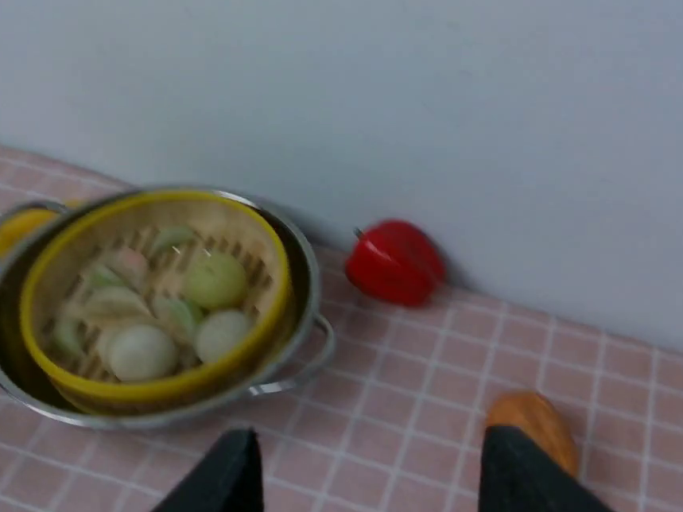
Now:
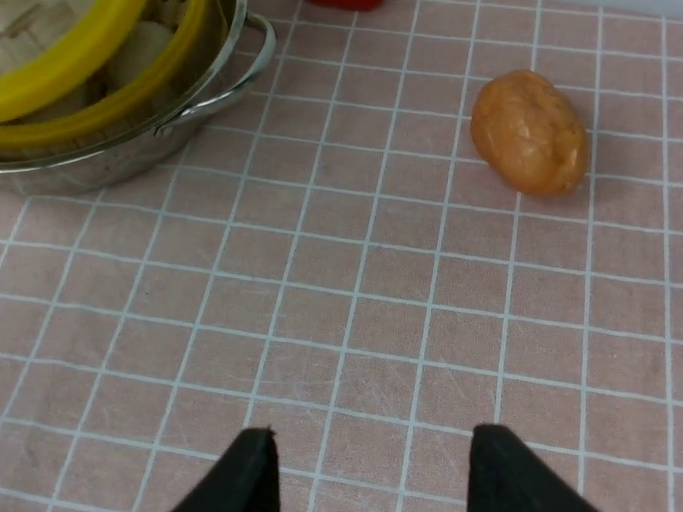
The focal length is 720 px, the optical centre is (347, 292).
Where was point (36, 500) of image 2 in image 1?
out of view
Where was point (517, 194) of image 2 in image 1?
hidden
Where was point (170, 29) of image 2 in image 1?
[250, 319]
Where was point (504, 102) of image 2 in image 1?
[511, 417]
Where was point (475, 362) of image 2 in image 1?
out of view
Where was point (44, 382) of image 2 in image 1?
out of view
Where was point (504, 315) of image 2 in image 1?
out of view
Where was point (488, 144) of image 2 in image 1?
hidden
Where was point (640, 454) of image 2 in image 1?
out of view
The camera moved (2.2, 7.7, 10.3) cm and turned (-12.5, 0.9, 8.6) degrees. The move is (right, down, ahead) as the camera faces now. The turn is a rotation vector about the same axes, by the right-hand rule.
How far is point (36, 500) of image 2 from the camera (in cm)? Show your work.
Match in image 1: out of view, so can't triangulate
Depth ~ 41.2 cm
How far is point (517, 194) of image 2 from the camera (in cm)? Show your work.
Match in image 1: hidden, so can't triangulate
Depth ~ 49.4 cm
